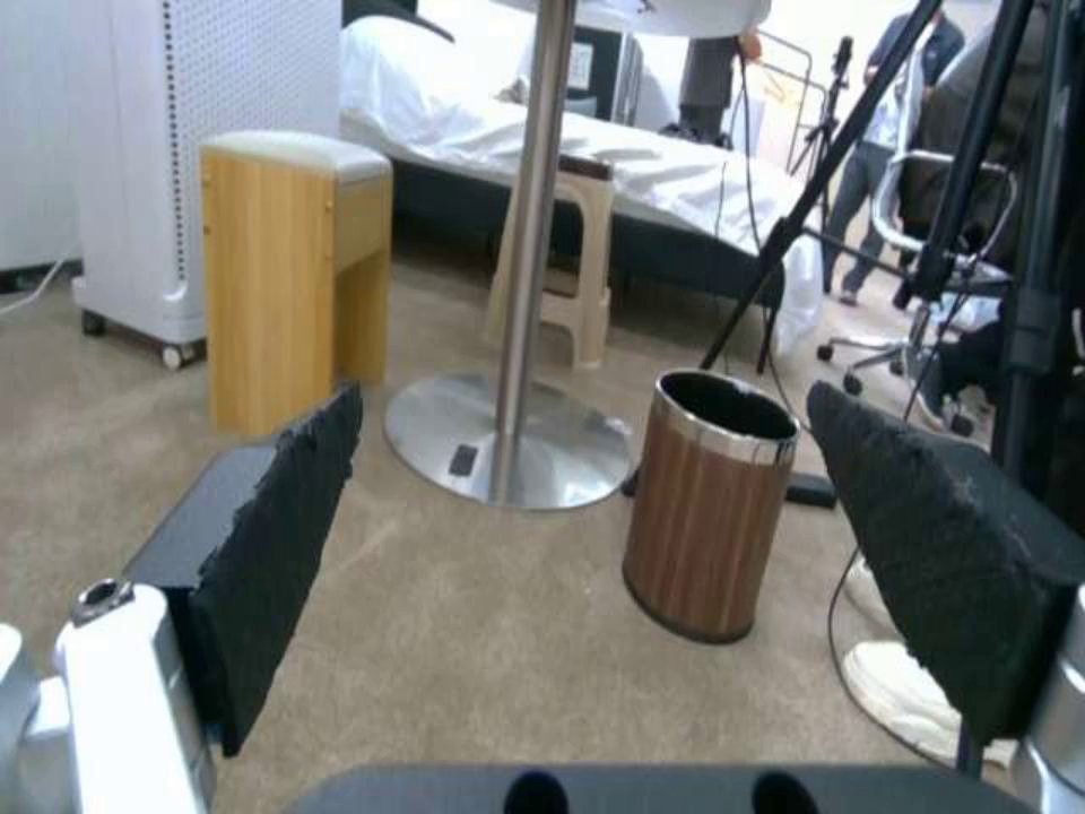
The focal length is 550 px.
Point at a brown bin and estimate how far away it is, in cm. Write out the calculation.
Position in the image: (721, 442)
Endpoints: (637, 490), (777, 523)
Size in the image = √((777 - 637)² + (523 - 490)²) = 144 px
True size ≈ 21.1 cm
Distance from the camera = focal length × true size / size in the image = 550 × 21.1 / 144 = 80.6 cm
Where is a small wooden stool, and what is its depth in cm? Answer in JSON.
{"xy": [295, 201], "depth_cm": 96.4}
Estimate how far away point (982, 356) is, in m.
1.852
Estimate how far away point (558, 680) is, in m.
0.740
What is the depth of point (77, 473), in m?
0.899
